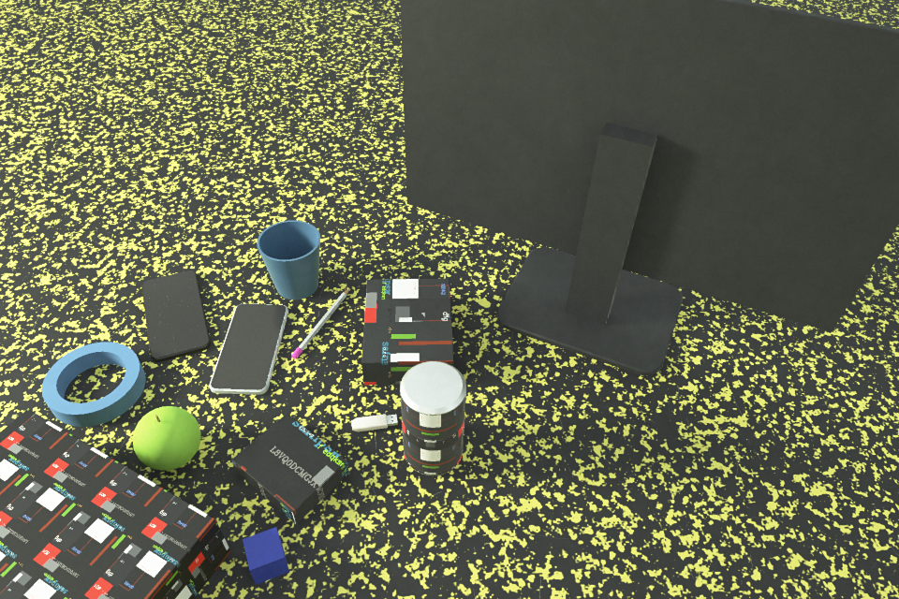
1. depth of the can at (x=433, y=416)
67.0 centimetres
2. Need to know if pixel (x=115, y=350) is further from the camera than pixel (x=316, y=492). True or false?
True
3. Pixel (x=762, y=137) or pixel (x=54, y=320), which one's closer?
Pixel (x=762, y=137)
4. Please tell me the depth of the cube at (x=265, y=555) as seen from the camera.
65.5 centimetres
5. Tell me the distance from the viewpoint to the box at (x=291, y=467).
72.8 centimetres
6. Distance from the cube at (x=265, y=555) to the box at (x=291, y=467)?
9.8 centimetres
